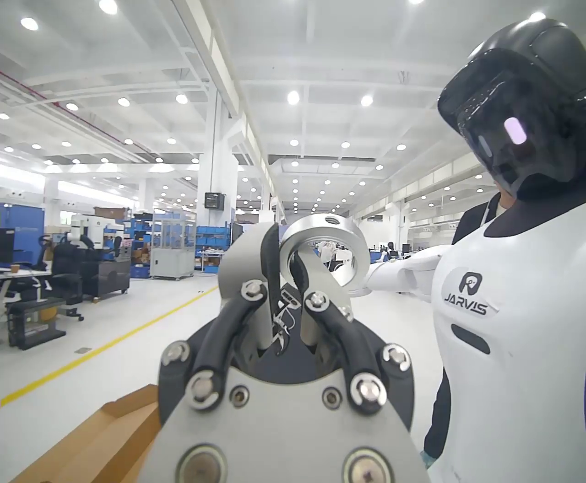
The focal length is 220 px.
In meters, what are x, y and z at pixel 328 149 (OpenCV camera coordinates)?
(1.465, -3.216, 7.425)

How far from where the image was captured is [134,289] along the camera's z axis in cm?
481.6

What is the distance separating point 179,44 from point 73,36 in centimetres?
219.6

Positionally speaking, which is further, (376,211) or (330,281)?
(376,211)

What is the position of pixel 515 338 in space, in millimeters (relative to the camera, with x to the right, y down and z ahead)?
(248, 102, 215)

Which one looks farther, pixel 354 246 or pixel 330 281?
pixel 354 246

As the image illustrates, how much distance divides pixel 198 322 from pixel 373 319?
284.0 centimetres

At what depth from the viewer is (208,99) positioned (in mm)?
5417

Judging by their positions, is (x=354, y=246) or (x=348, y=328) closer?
(x=348, y=328)

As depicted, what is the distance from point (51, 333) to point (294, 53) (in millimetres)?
6099

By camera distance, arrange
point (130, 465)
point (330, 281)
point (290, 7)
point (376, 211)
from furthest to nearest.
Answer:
point (376, 211), point (290, 7), point (130, 465), point (330, 281)

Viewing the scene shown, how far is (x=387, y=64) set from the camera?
4.33 m

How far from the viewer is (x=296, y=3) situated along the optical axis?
11.461 feet

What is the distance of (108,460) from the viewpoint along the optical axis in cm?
39.7

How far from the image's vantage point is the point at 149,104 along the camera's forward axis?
18.291ft

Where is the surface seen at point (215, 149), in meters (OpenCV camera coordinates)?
(-1.947, -2.629, 6.013)

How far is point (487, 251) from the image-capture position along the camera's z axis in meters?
0.28

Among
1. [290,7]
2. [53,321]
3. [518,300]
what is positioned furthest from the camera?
[290,7]

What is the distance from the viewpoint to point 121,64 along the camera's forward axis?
428.0 cm

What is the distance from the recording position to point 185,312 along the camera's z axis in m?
3.60

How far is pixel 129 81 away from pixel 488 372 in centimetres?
717.7

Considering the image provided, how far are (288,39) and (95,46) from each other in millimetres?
4009

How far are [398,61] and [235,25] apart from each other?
3314 mm
